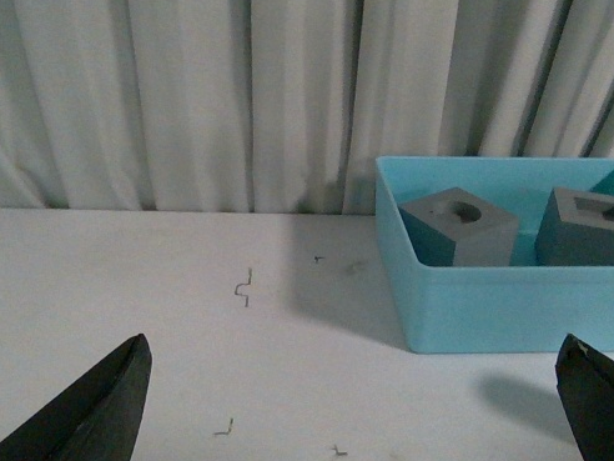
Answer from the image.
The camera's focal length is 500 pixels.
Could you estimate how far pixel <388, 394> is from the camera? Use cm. approximately 42.5 cm
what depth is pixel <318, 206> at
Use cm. approximately 68.6 cm
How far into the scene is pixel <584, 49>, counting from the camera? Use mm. approximately 562 mm
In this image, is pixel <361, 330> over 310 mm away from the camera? yep
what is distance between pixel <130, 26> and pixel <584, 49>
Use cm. approximately 50.6 cm
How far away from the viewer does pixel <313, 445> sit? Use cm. approximately 38.0 cm
